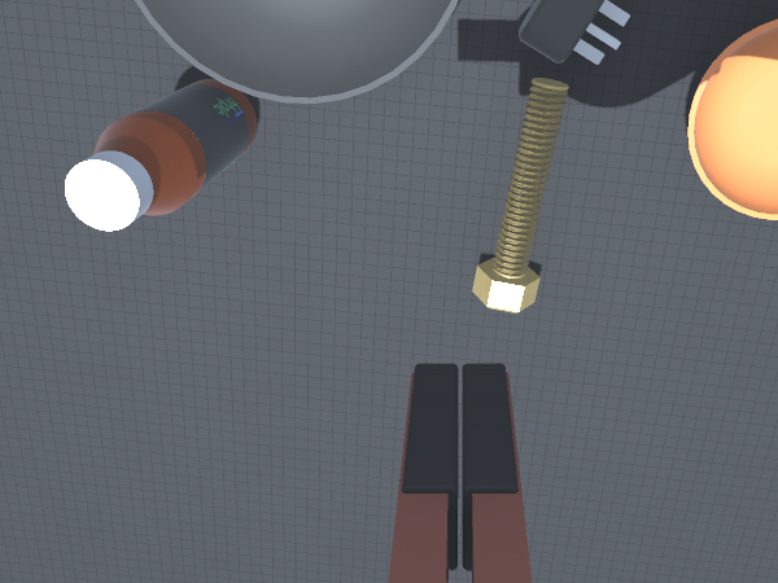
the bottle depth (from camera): 32.3 centimetres.
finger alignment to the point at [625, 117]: 8.8 centimetres to the right / 1.0 centimetres up.
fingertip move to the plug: 5.1 centimetres to the right / 6.6 centimetres up / 21.7 centimetres forward.
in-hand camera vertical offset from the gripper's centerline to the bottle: 1.3 centimetres up.
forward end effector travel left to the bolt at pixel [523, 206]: 23.3 centimetres.
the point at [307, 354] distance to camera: 47.6 centimetres.
